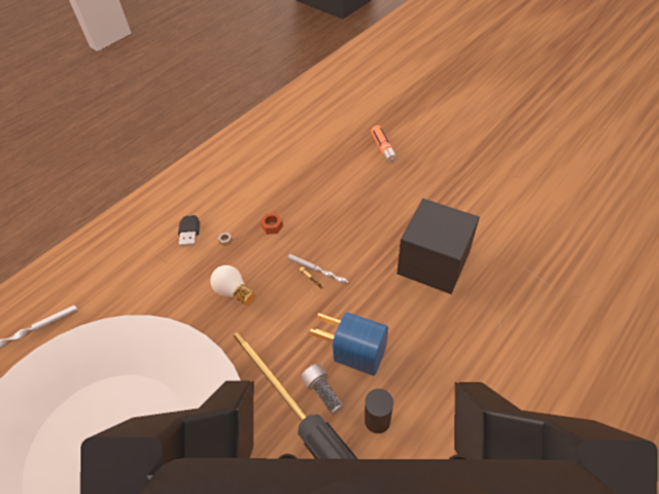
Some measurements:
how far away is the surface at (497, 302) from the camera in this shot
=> About 0.37 meters
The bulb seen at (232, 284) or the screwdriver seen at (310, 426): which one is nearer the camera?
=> The screwdriver
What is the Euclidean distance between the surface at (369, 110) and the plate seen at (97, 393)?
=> About 0.35 meters
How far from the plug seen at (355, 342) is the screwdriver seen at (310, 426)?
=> About 0.06 meters
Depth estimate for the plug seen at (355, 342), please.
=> About 0.32 meters
